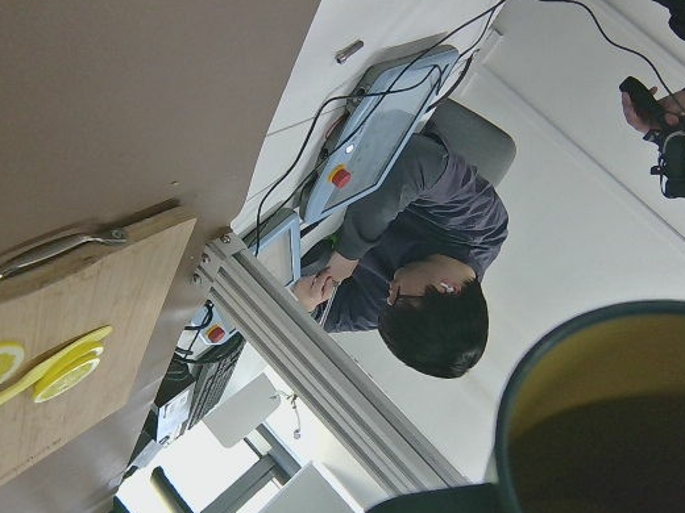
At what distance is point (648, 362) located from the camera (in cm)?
15.5

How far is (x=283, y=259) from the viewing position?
1070mm

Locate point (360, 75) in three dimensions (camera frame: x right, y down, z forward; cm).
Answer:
(2.3, -23.8, 81.5)

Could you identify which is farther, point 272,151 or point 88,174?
point 272,151

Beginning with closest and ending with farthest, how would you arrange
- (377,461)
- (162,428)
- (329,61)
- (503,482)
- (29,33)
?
(503,482) < (29,33) < (377,461) < (329,61) < (162,428)

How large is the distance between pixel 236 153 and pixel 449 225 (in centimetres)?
90.3

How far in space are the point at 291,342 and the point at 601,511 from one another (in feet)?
1.208

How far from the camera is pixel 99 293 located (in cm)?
44.2

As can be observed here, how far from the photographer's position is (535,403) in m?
0.157

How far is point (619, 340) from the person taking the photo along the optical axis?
150 mm

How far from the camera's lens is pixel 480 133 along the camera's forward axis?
1.555m

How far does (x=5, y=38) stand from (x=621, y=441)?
10.70 inches

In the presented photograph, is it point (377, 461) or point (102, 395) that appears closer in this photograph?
point (377, 461)

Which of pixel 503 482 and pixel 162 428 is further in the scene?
pixel 162 428

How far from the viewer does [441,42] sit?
947 mm

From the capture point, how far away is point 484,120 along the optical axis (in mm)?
1575

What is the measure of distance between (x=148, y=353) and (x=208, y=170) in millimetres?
276

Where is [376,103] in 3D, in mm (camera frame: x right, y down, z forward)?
(45, -207, 835)

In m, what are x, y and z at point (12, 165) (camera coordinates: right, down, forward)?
(-0.166, -0.046, 0.308)

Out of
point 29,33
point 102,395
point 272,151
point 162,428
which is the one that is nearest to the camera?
point 29,33

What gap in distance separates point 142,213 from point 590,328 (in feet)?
1.190

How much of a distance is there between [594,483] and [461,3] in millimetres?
838

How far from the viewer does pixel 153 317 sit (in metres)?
0.553
